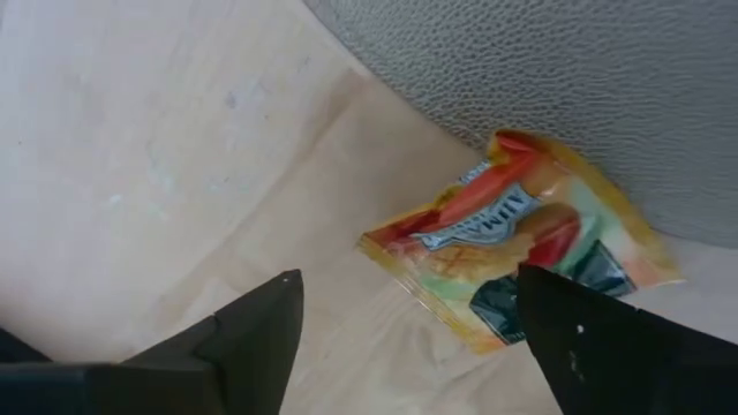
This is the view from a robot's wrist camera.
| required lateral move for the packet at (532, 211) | right |
